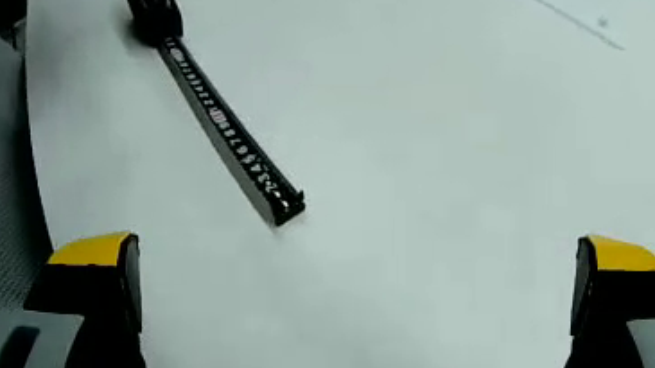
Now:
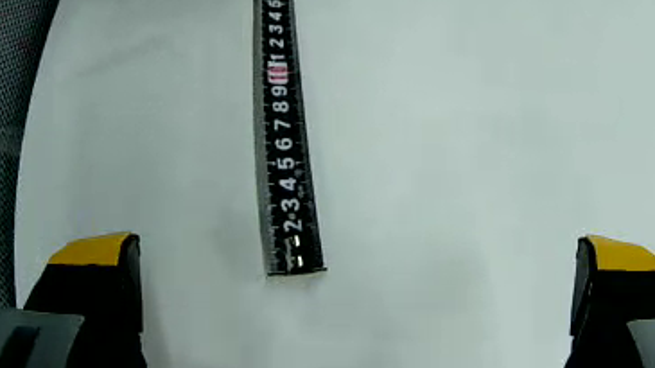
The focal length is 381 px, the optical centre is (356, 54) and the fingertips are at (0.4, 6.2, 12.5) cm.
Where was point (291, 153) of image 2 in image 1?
[273, 181]
